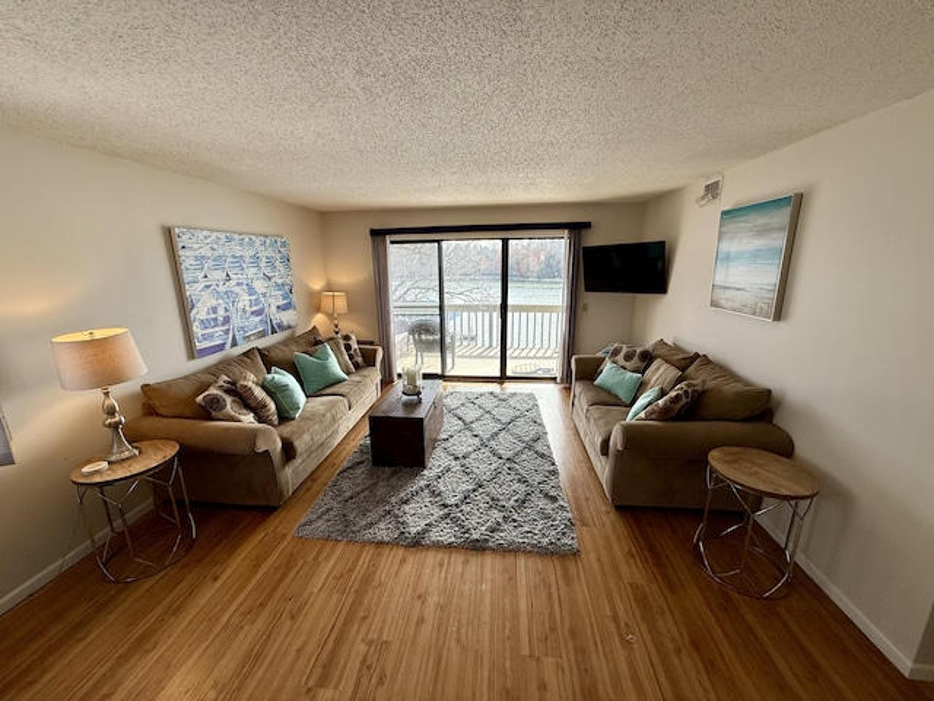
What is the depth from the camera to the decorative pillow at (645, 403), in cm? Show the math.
Opposite edges: (625, 418), (661, 388)
Real size across the view ≈ 34.3 cm
Apparent size = √((661 − 625)² + (418 − 388)²) = 47 px
Focal length ≈ 380 px
Distance = focal length × real size / apparent size = 380 × 34.3 / 47 = 277.3 cm
